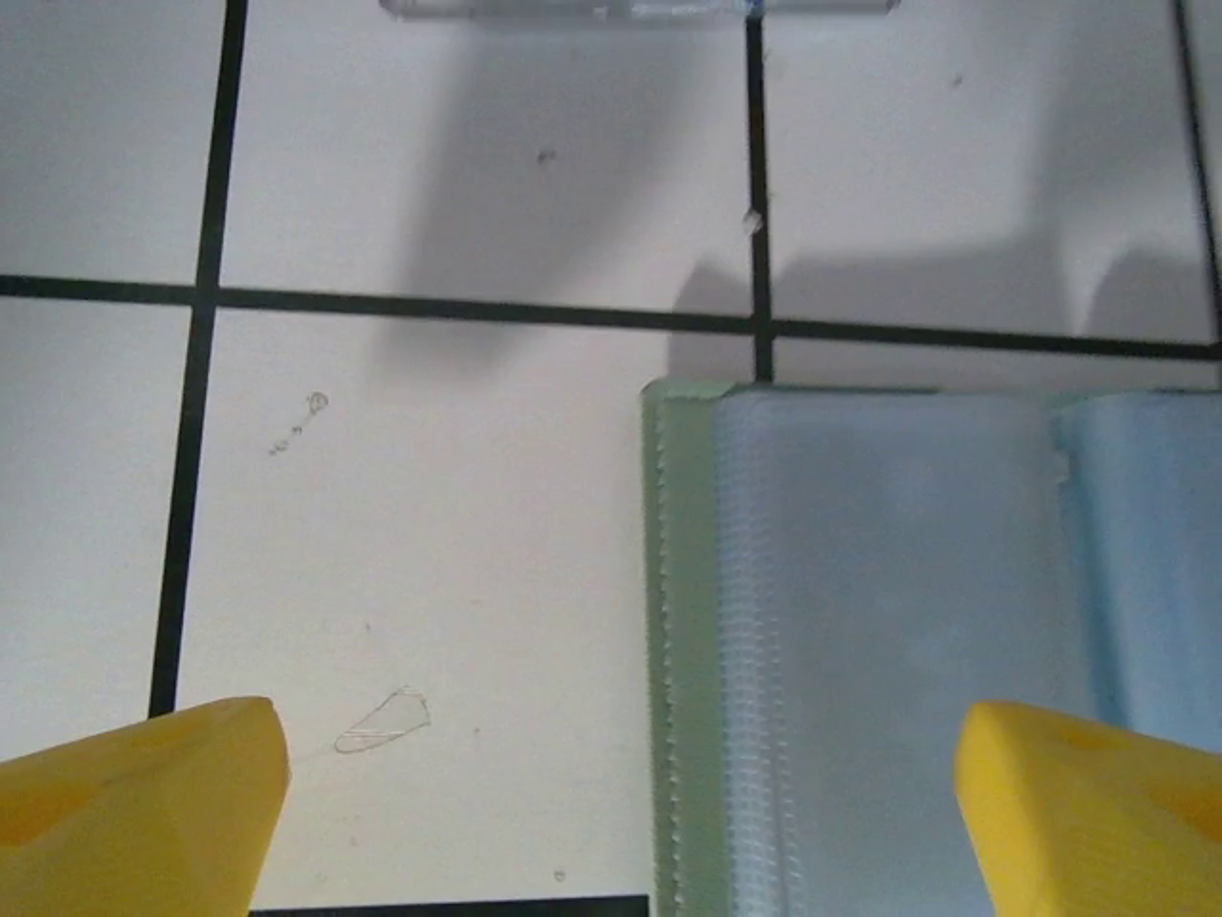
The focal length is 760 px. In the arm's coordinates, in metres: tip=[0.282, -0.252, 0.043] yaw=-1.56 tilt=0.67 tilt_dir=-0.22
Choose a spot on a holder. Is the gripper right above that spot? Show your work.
Holder: pixel (881, 648)
Where the gripper would land: (582, 705)
Gap right in the picture ≈ 0.048 m
Gap up in the picture ≈ 0.009 m
Picture right, in the arm's axes = (cos(yaw), sin(yaw)) = (cos(-1.56), sin(-1.56)) = (0.011, -1.000)
Picture up, in the arm's axes = (-sin(yaw), cos(yaw)) = (1.000, 0.011)
Move = gap right × picture right + gap up × picture up = 0.048 × (0.011, -1.000) + 0.009 × (1.000, 0.011) = (0.010, -0.048) m
Goal = tip + move = (0.282, -0.252) + (0.010, -0.048) = (0.292, -0.300) m
Length of the move = √(0.010² + (-0.048)²) = 0.049 m
Lined up (within 0.02 m)? 0.049 ≥ 0.02, so no
